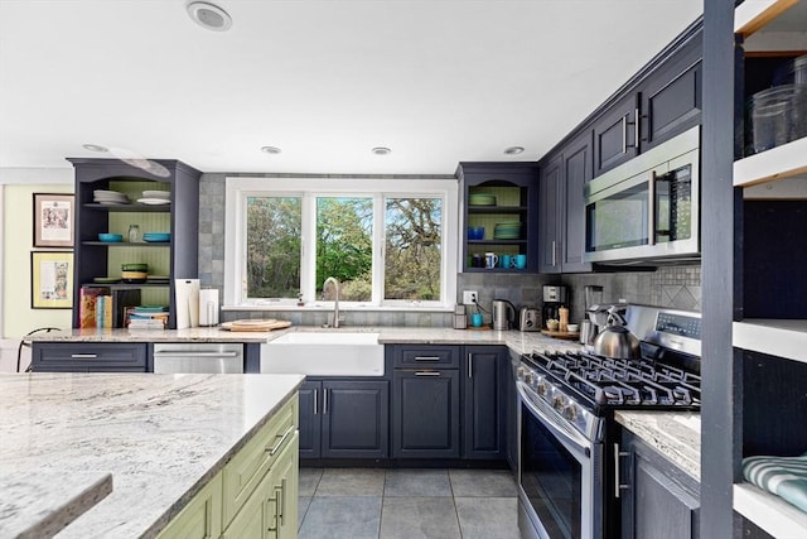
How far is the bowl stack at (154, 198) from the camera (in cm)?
334.6
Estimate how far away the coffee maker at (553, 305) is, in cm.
333.6
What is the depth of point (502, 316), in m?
3.393
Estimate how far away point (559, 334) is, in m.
2.949
